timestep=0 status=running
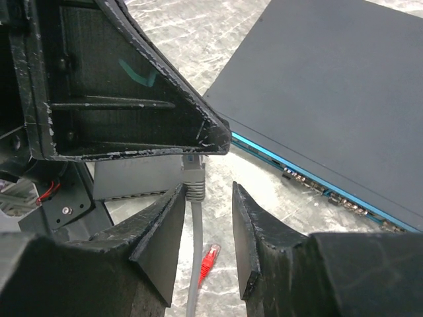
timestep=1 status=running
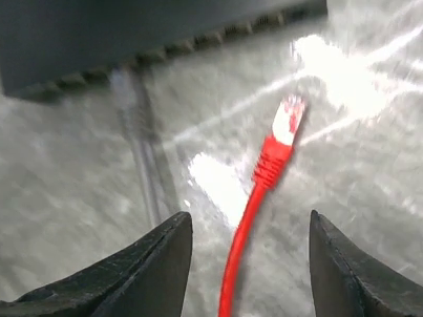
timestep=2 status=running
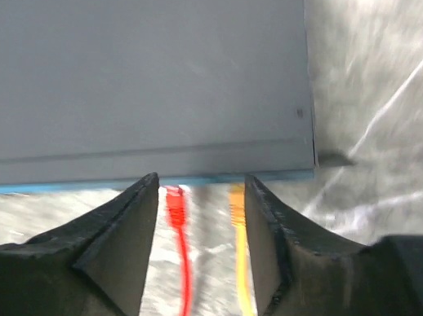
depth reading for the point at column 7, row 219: 26.1 cm.
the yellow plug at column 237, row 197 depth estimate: 18.5 cm.
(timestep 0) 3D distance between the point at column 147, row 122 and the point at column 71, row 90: 3.5 cm.
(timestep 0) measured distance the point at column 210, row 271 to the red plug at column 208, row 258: 1.7 cm.
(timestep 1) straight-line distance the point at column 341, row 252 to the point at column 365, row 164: 9.4 cm.
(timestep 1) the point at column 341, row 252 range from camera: 9.9 cm.
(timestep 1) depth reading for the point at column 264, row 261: 19.7 cm.
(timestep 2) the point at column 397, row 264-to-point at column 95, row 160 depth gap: 15.5 cm.
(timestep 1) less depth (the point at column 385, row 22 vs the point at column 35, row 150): The point at column 385, row 22.
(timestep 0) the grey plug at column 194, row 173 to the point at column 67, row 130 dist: 6.6 cm.
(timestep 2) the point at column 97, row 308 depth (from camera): 7.6 cm.
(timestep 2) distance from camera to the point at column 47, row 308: 5.9 cm.
